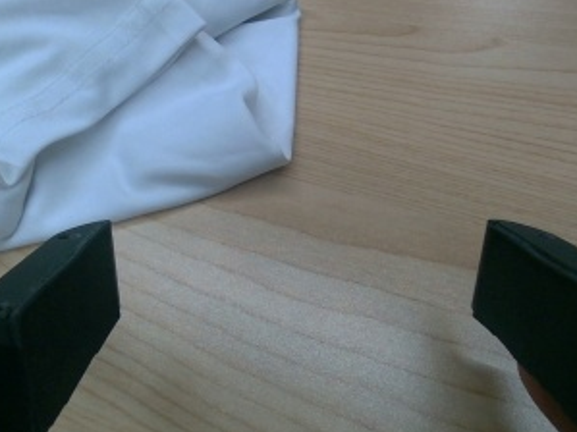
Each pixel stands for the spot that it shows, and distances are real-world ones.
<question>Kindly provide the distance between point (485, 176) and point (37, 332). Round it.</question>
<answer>around 0.13 m</answer>
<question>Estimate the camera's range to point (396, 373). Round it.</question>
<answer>around 0.11 m</answer>
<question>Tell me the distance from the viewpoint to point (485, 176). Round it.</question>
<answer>around 0.14 m</answer>
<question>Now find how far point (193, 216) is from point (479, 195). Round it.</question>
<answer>around 0.09 m</answer>
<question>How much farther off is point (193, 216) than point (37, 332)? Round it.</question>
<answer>around 0.08 m</answer>
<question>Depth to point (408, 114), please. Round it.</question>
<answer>around 0.16 m</answer>
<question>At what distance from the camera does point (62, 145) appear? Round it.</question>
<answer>around 0.14 m</answer>
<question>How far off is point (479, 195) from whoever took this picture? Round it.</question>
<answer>around 0.14 m</answer>
